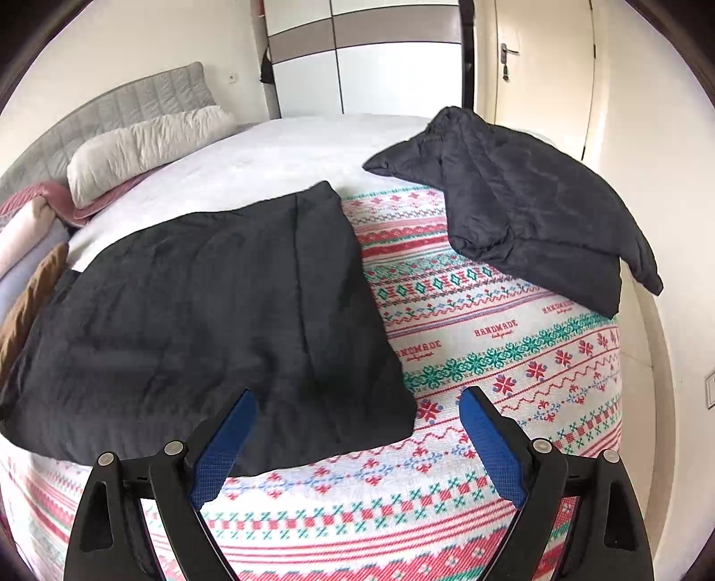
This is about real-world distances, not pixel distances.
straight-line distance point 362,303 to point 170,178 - 0.921 m.
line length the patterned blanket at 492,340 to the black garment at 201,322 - 0.220 m.
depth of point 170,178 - 0.684 m.
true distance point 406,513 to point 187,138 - 1.386 m.
